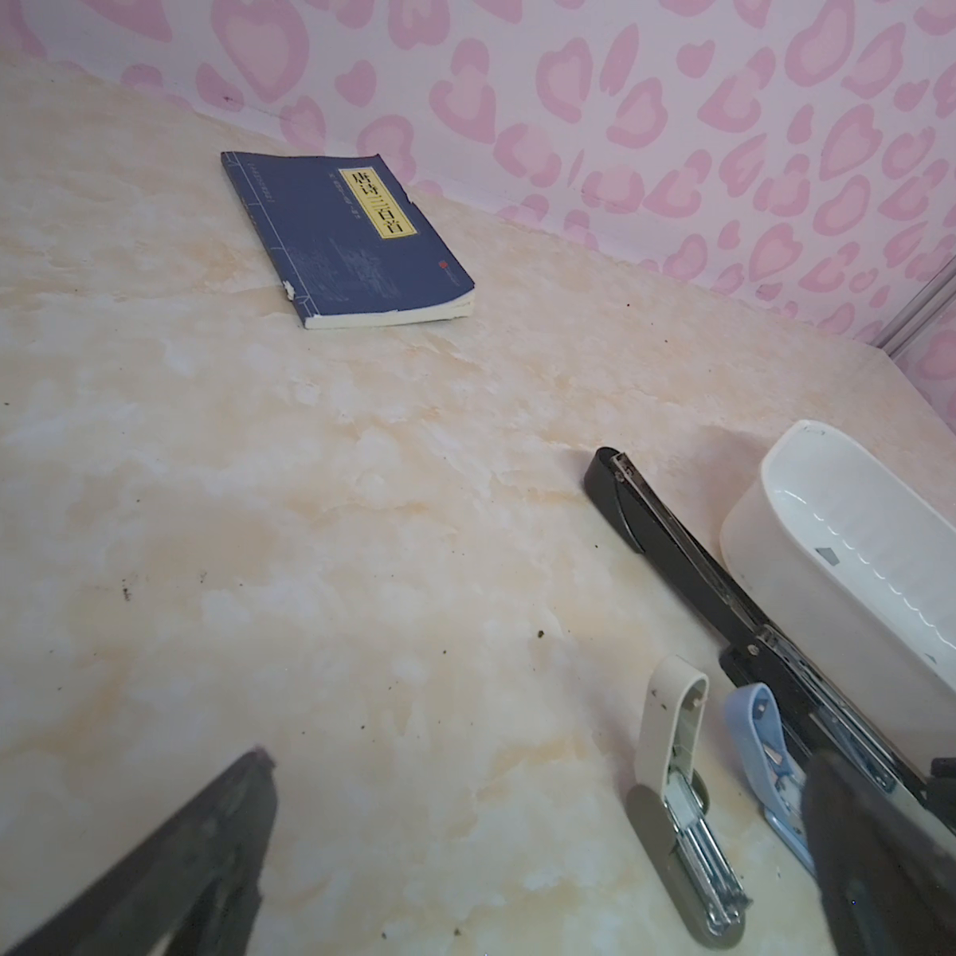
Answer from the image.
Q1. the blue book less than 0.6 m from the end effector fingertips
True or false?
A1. true

